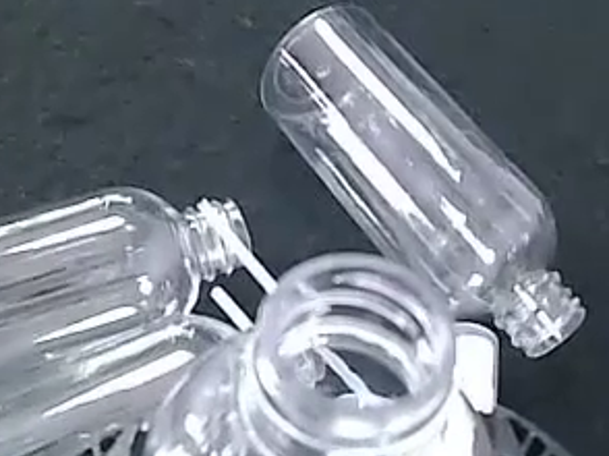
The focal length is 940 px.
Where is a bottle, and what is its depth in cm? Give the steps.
Position in the image: (444, 204)
Endpoints: (371, 237), (483, 132)
Size in the image = sqrt((483 - 371)**2 + (237 - 132)**2) = 154 px
Physical size ~ 4.0 cm
Distance from the camera = focal length * physical size / size in the image = 940 * 4.0 / 154 = 24.4 cm
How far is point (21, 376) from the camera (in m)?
0.215
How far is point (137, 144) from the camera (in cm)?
27.2
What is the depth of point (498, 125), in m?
0.279
